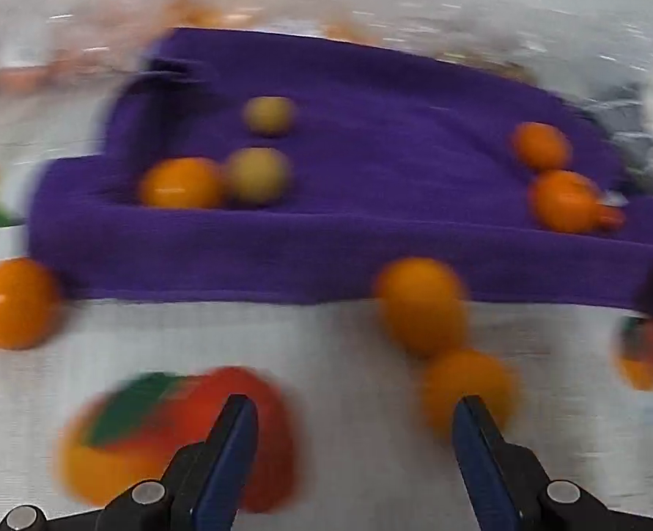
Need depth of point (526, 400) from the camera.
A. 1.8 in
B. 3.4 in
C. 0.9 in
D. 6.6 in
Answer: D
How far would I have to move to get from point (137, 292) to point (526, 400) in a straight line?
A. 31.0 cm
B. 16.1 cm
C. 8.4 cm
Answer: B
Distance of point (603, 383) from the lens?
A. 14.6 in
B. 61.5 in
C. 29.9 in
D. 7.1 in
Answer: D
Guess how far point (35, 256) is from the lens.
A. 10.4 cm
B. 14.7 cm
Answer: B
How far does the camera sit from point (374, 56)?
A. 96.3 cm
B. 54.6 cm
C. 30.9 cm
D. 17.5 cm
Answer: C
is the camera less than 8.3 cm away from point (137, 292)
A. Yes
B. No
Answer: B
